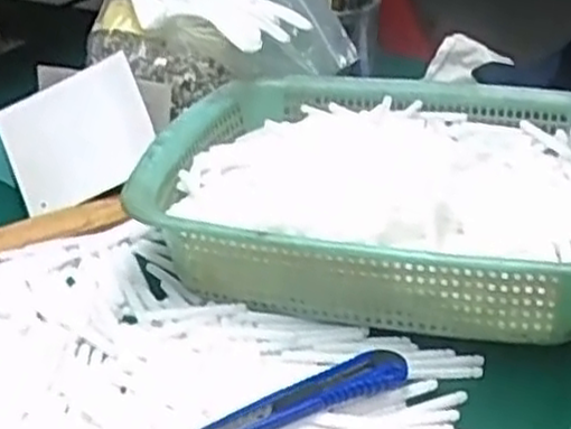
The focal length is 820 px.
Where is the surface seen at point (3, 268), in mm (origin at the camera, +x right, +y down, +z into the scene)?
(-179, 34, 529)

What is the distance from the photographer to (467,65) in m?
0.72

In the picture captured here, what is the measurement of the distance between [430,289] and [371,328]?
5.2cm

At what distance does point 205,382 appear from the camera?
0.44 meters

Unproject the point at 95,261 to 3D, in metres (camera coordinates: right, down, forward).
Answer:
(-0.124, 0.031, 0.541)

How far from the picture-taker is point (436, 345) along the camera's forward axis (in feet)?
1.50

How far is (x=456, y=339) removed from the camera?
45.2 centimetres

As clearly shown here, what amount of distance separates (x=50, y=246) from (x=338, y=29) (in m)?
0.27

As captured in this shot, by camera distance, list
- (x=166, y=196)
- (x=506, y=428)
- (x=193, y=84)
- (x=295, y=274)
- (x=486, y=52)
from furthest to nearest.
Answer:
(x=486, y=52)
(x=193, y=84)
(x=166, y=196)
(x=295, y=274)
(x=506, y=428)

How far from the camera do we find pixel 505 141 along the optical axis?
0.56 m

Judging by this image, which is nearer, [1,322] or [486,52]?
[1,322]

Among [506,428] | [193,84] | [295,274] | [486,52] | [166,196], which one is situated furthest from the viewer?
[486,52]

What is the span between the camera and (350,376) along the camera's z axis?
41.5 cm

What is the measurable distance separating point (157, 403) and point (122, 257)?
5.67 inches

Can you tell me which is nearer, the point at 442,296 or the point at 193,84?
the point at 442,296

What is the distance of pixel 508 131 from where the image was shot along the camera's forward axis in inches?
22.16

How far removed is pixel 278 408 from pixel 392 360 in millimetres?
66

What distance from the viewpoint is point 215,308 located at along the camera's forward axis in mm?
483

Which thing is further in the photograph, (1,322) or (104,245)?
(104,245)

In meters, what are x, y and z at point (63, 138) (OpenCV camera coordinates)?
(-0.159, -0.055, 0.596)

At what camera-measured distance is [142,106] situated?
0.59 meters

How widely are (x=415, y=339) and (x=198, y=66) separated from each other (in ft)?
0.92

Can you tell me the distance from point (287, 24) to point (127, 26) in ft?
0.41
